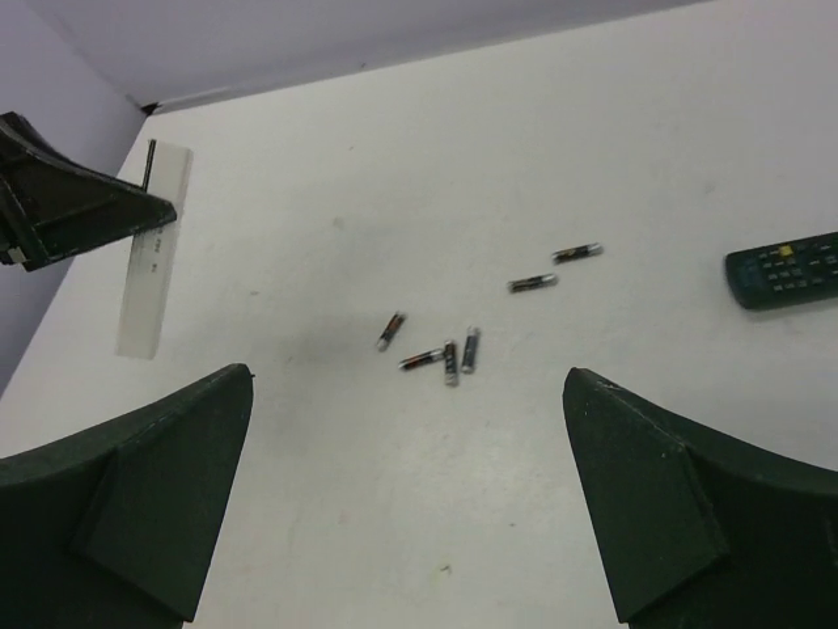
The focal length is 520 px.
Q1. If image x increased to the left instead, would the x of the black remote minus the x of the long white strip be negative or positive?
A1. negative

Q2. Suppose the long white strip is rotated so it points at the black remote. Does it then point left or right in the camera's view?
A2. right

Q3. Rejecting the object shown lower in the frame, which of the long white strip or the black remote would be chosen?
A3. the long white strip

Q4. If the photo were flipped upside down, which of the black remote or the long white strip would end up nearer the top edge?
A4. the black remote

